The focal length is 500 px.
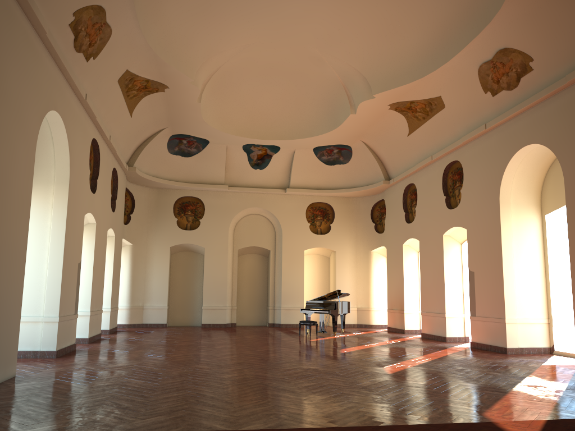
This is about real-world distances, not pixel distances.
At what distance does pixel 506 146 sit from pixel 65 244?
992 cm

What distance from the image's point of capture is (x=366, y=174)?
63.0 feet

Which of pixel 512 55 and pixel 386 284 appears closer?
pixel 512 55

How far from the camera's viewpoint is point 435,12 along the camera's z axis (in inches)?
451

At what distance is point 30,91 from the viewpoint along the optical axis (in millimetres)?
7697

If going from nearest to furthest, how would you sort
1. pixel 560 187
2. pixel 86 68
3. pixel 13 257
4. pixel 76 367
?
1. pixel 13 257
2. pixel 76 367
3. pixel 86 68
4. pixel 560 187

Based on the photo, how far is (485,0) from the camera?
10092mm

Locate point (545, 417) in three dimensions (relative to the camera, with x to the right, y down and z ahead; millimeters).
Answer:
(2761, 2113, 5329)

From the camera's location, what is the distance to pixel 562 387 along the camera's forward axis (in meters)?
7.14

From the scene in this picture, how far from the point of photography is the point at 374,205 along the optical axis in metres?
20.2

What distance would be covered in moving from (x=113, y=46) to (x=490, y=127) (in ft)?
29.0

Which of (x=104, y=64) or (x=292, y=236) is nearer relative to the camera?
(x=104, y=64)

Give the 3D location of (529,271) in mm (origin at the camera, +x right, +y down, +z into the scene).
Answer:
(5660, 1205, 11659)

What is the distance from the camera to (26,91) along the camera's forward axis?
297 inches

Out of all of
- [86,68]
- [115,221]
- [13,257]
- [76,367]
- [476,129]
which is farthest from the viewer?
[115,221]

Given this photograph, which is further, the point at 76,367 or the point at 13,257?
the point at 76,367

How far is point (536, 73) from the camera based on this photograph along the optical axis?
10281 millimetres

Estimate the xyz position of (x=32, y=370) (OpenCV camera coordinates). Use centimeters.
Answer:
(-417, 245, 813)

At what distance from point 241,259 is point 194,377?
13.0 m

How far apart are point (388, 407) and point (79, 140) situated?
8561mm

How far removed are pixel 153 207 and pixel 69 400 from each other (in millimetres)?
13850

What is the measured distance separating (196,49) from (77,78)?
3.54 m

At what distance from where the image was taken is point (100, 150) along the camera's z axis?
514 inches
